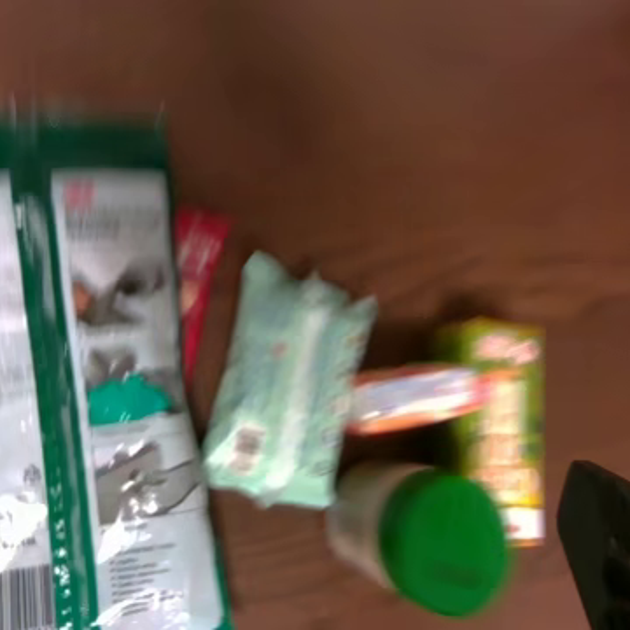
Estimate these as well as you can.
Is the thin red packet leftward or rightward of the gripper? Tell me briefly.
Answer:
Should be left.
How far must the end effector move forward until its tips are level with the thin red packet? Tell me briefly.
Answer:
Something like 0.246 meters.
